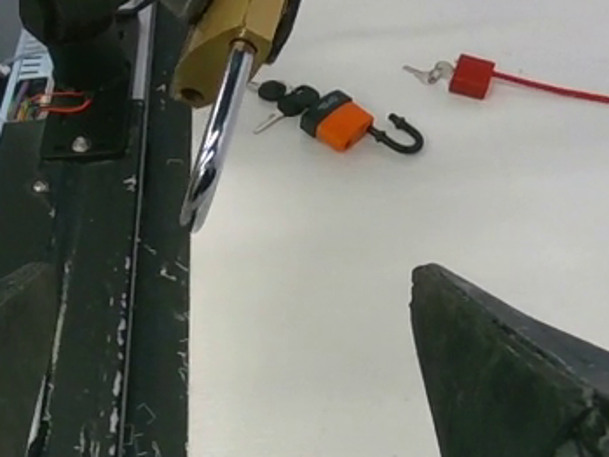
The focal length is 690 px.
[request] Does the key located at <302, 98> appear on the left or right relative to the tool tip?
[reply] Right, as far as I can tell.
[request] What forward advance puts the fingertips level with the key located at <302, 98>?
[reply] Still 34.3 centimetres.
